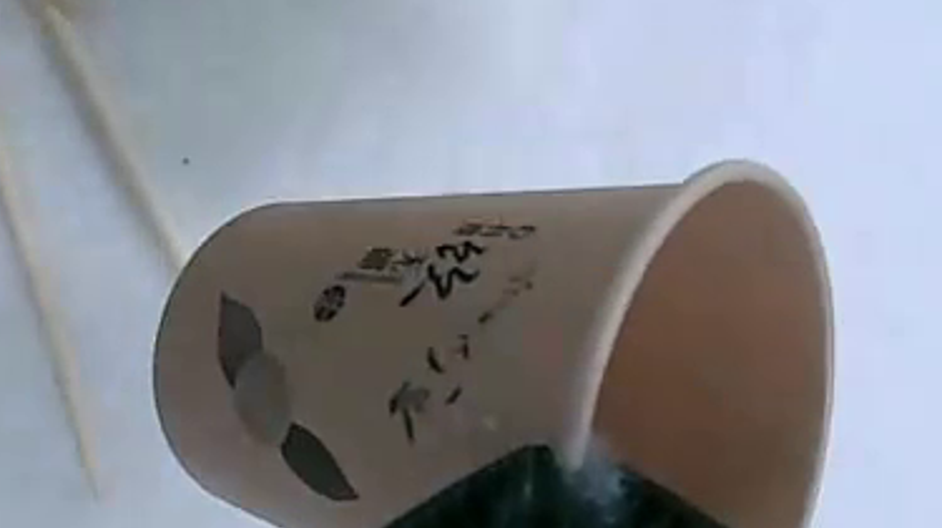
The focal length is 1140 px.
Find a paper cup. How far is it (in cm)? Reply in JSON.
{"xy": [425, 335], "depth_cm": 15.4}
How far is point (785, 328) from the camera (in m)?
0.184
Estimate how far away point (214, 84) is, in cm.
26.4
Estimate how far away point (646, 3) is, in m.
0.293
